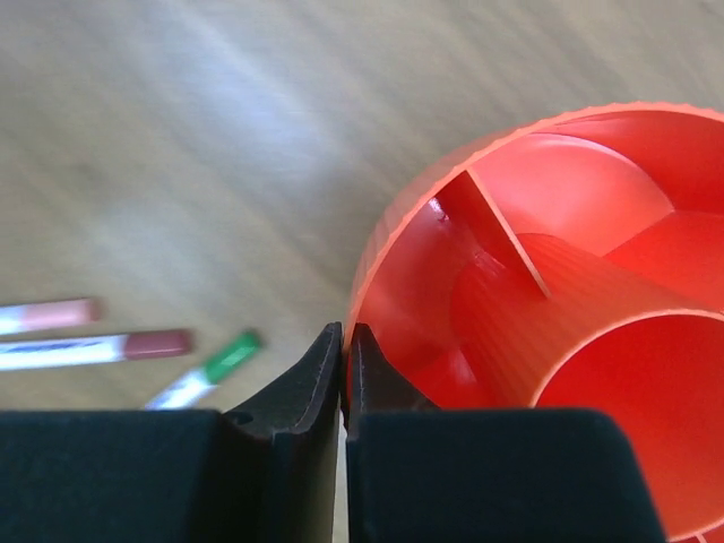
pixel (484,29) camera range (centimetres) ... 19
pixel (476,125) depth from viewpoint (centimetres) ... 20
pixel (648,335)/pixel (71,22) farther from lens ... pixel (71,22)
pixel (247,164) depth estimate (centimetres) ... 20
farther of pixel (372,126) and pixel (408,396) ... pixel (372,126)
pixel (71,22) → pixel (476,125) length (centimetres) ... 18
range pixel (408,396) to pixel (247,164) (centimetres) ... 15
